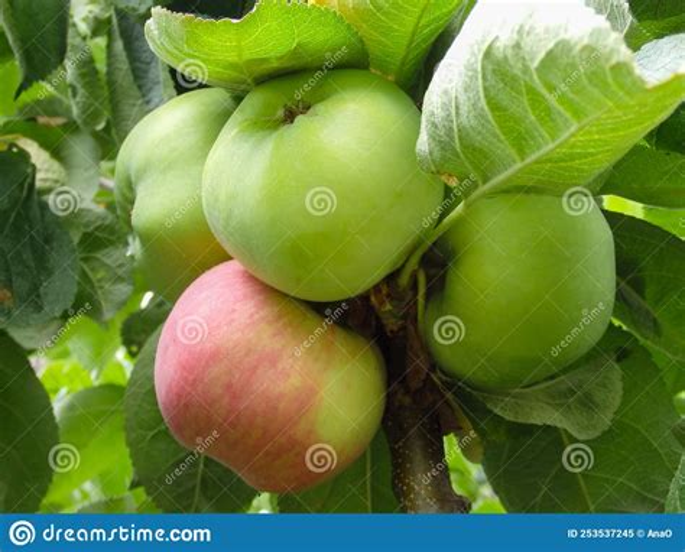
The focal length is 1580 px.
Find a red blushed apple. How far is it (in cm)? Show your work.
Pixel: (265, 382)
Edge pixels: (169, 315), (363, 451)
Apparent size = sqrt((363 - 169)^2 + (451 - 315)^2) = 237 px
Actual size: about 7.3 cm
Depth = focal length * actual size / apparent size = 1580 * 7.3 / 237 = 48.7 cm
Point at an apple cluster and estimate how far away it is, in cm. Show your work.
Pixel: (333, 243)
Edge pixels: (133, 243), (610, 308)
Apparent size = sqrt((610 - 133)^2 + (308 - 243)^2) = 481 px
Actual size: about 14.7 cm
Depth = focal length * actual size / apparent size = 1580 * 14.7 / 481 = 48.3 cm
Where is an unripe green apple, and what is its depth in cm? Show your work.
Pixel: (321, 182)
Edge pixels: (260, 278), (385, 81)
Apparent size = sqrt((385 - 260)^2 + (278 - 81)^2) = 233 px
Actual size: about 6.8 cm
Depth = focal length * actual size / apparent size = 1580 * 6.8 / 233 = 46.1 cm
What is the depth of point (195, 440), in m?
0.50
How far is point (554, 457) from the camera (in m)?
0.56
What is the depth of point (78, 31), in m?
0.69
